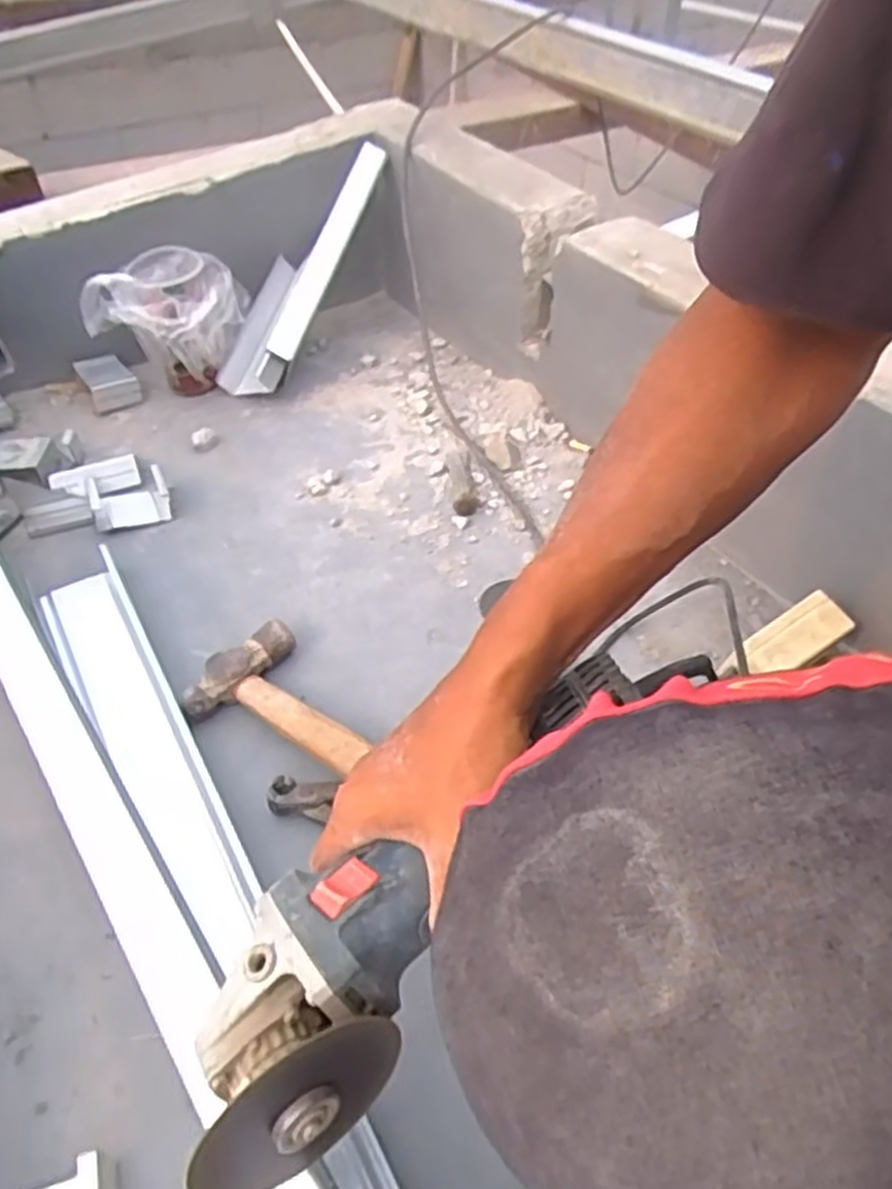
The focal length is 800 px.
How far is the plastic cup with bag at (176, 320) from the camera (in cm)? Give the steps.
Endpoints: (89, 278), (223, 365)
Real size ≈ 19.1 cm
Apparent size = sqrt((223 - 89)^2 + (365 - 278)^2) = 160 px
Depth = focal length * real size / apparent size = 800 * 19.1 / 160 = 95.5 cm
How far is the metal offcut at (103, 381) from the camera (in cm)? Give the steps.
Endpoints: (99, 356), (116, 412)
Real size ≈ 7.0 cm
Apparent size = sqrt((116 - 99)^2 + (412 - 356)^2) = 59 px
Depth = focal length * real size / apparent size = 800 * 7.0 / 59 = 94.9 cm
